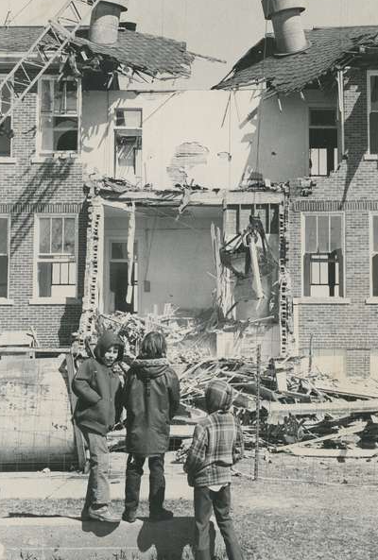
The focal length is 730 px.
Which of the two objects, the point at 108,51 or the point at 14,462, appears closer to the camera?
the point at 14,462

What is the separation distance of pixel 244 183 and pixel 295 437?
33.4 feet

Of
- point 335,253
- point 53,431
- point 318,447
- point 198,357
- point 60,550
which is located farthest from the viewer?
point 335,253

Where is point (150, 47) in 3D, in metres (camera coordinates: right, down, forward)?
(-1.16, -7.07, 22.42)

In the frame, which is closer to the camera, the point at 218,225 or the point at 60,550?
the point at 60,550

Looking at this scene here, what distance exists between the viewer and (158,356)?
22.5 ft

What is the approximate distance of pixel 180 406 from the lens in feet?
44.8

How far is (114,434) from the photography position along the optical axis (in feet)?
42.5

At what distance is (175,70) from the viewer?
21.1m

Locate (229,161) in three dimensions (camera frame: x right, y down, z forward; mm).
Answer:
(1170, -3466, 21390)

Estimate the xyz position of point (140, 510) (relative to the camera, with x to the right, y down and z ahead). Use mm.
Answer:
(-523, 2478, 7878)

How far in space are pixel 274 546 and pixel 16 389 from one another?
4.61m

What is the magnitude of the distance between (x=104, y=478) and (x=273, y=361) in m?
9.47

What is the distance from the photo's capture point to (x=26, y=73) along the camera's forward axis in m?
20.3

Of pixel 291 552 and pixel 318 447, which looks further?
pixel 318 447

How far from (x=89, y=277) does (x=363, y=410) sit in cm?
837

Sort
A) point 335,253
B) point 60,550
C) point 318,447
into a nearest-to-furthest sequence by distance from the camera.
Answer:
point 60,550 → point 318,447 → point 335,253

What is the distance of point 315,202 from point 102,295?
6.30 metres

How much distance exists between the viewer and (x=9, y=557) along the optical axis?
657cm

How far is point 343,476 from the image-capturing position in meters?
10.2

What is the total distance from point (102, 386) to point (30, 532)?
4.79 ft

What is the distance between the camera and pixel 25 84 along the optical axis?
66.6 feet

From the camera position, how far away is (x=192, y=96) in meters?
21.7
